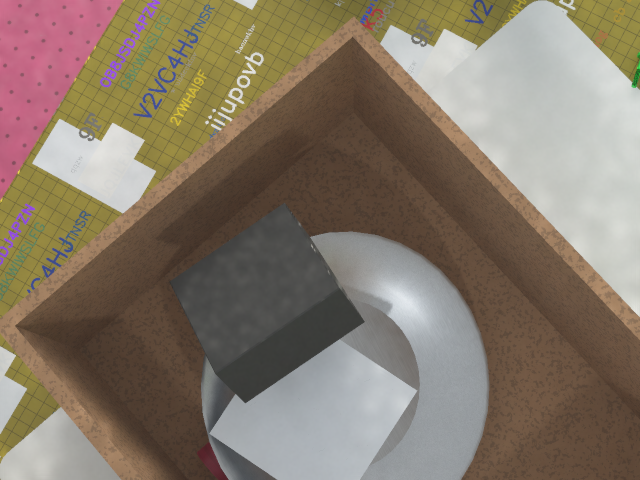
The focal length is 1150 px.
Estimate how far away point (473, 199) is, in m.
0.79
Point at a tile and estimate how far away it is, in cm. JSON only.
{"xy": [318, 418], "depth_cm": 75.8}
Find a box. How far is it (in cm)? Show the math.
Location: (264, 304)
Endpoints: (201, 346), (325, 261)
Size in the image = √((325 - 201)² + (346 - 261)²) = 150 px
True size ≈ 9.2 cm
Depth = focal length × true size / size in the image = 1150 × 9.2 / 150 = 70.5 cm
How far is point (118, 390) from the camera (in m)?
0.87
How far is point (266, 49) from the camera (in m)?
0.92
